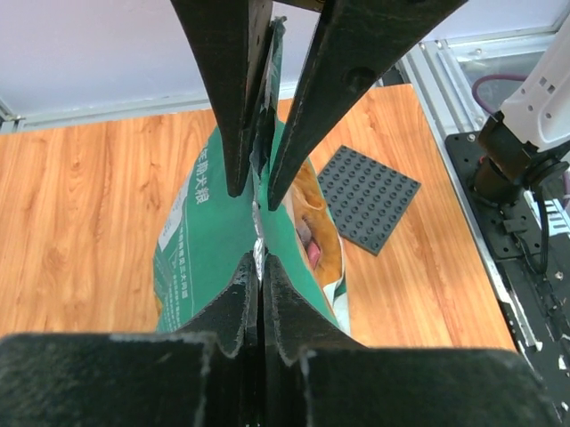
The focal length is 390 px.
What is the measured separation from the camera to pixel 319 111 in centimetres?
11.7

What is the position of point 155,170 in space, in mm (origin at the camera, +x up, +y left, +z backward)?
(66, 198, -578)

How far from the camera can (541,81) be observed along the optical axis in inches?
14.96

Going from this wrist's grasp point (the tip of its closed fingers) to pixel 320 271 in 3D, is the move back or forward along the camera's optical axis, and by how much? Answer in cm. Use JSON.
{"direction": "forward", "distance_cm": 14.2}

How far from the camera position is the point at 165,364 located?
32mm

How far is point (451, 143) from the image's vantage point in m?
0.582

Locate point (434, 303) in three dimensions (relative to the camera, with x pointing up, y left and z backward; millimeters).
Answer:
(-110, -181, -476)

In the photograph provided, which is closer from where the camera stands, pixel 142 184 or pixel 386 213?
pixel 386 213

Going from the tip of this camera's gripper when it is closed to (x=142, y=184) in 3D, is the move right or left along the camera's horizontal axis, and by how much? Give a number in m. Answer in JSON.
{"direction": "left", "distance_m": 0.204}

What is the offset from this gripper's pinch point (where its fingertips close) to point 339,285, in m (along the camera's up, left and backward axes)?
(-0.038, -0.052, -0.160)

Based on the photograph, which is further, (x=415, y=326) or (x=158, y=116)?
(x=158, y=116)

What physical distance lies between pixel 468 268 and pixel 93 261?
0.492 m

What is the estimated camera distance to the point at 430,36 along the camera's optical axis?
69.3 centimetres

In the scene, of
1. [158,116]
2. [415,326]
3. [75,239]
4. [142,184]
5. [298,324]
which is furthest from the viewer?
[158,116]

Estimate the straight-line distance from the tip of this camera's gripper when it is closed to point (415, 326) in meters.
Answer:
0.373

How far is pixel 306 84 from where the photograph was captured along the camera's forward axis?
10.9 centimetres

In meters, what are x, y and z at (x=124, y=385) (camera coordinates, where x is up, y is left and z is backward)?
(-0.014, 0.013, -0.031)

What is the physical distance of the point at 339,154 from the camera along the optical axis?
57.3 cm

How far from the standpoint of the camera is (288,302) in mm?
97

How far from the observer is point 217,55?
0.103 meters

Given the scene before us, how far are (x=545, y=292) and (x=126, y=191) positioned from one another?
57.3 centimetres

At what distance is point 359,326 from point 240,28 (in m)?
0.424

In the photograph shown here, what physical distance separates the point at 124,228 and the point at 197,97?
28.0 cm

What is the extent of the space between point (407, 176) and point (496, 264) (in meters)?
0.163

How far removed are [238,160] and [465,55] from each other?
2.240 ft

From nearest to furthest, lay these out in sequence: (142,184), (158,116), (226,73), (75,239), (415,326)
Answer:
(226,73) < (415,326) < (75,239) < (142,184) < (158,116)

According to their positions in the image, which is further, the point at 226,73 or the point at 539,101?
the point at 539,101
